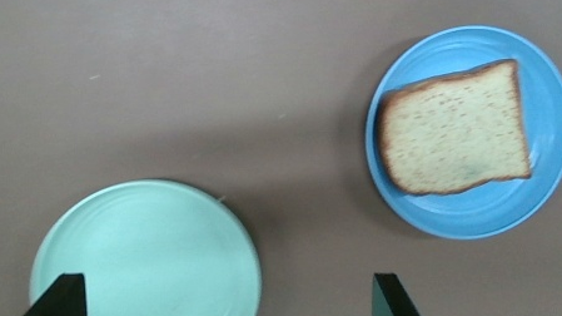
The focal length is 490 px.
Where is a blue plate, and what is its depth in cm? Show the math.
Pixel: (492, 207)
Opposite edges: (470, 26), (470, 238)
Span in the image = 238 - 26 = 212 px
Actual span ≈ 19.8 cm
Depth = focal length * actual span / span in the image = 490 * 19.8 / 212 = 45.8 cm
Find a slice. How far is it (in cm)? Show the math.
Pixel: (451, 131)
Opposite edges: (379, 148), (522, 117)
Span in the image = sqrt((522 - 379)^2 + (148 - 117)^2) = 146 px
Actual span ≈ 14.0 cm
Depth = focal length * actual span / span in the image = 490 * 14.0 / 146 = 47.0 cm
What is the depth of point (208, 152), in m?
0.453
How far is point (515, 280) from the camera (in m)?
0.489
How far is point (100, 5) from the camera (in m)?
0.434
